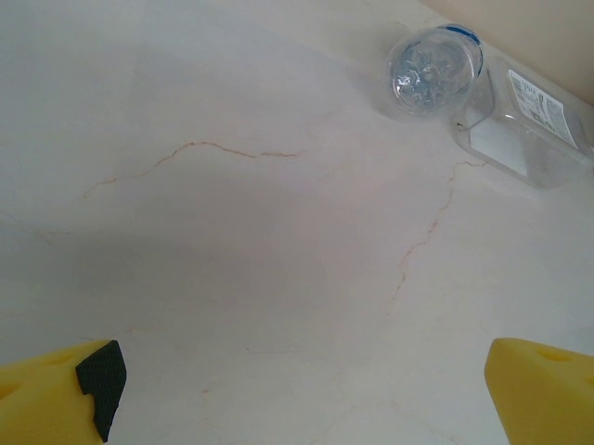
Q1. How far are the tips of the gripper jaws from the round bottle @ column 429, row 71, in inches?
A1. 10.0 in.

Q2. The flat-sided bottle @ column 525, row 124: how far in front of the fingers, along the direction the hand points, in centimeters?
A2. 24.6 cm.

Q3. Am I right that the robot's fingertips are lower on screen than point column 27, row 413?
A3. No.

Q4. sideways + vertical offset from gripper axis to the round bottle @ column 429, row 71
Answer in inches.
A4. 3.8 in right; 2.2 in up.

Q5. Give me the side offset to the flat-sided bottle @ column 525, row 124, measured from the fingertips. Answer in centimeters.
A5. 19.1 cm right.

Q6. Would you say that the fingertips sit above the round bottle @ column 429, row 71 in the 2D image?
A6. No.

